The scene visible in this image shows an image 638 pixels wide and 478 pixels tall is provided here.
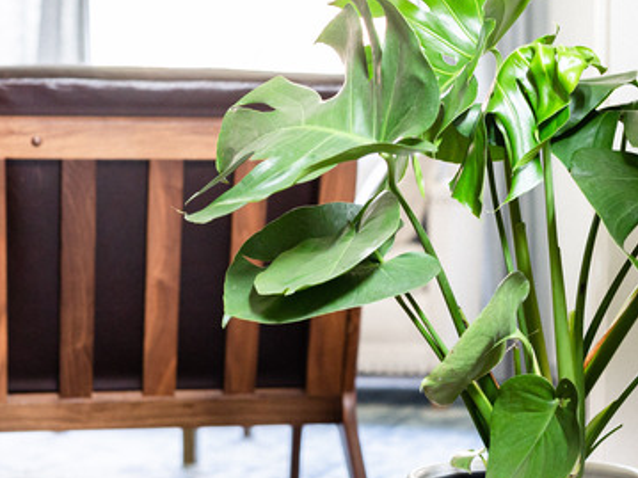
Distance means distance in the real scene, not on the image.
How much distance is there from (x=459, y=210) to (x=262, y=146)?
119 inches

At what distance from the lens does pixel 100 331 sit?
208 cm

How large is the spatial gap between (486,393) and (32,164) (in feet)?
3.08

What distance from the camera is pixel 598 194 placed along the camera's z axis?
1183 millimetres

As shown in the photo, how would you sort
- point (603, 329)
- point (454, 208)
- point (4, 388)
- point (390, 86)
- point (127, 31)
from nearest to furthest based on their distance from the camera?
point (390, 86) < point (603, 329) < point (4, 388) < point (454, 208) < point (127, 31)

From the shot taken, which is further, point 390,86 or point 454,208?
point 454,208

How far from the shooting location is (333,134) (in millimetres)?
1203

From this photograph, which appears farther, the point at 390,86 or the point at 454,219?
the point at 454,219

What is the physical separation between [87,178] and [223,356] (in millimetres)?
342

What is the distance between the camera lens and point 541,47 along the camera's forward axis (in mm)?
1270

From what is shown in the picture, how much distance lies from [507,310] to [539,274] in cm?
339

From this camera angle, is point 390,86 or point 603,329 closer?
point 390,86

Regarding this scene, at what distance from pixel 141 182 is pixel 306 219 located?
2.67ft

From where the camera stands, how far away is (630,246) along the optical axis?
1.54 metres

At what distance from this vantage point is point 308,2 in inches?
197

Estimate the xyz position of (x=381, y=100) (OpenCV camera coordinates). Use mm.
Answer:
(56, -124, 1205)

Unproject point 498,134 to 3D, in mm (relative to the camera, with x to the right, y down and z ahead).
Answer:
(176, -103, 1311)

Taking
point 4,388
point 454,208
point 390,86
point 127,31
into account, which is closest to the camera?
point 390,86

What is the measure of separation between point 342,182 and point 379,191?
0.77m

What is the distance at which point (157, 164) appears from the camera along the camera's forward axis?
2.03 metres

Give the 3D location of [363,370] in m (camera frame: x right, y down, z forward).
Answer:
(0.13, 0.38, 3.89)

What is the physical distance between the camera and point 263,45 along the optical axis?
5007 mm

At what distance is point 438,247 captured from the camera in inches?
153
